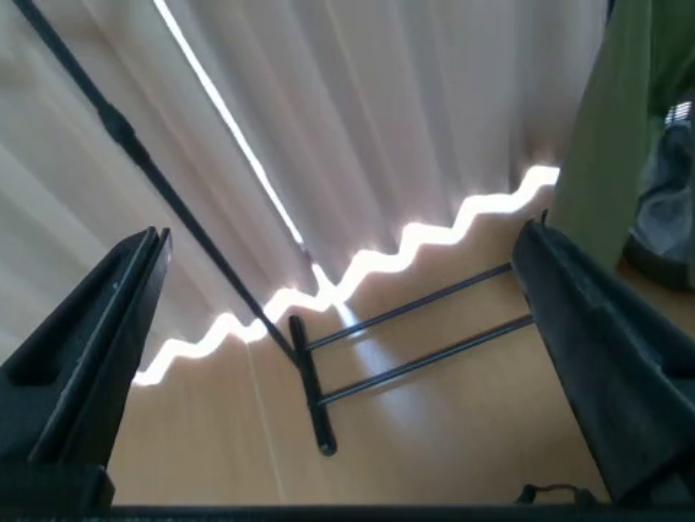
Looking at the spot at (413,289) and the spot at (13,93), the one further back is the spot at (413,289).
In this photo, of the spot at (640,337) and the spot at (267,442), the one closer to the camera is the spot at (640,337).
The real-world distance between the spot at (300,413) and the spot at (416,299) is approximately 0.404 metres.
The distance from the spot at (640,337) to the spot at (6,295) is 1.224 metres.
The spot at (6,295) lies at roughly 1.003 metres from the camera.
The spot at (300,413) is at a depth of 1.141 metres.
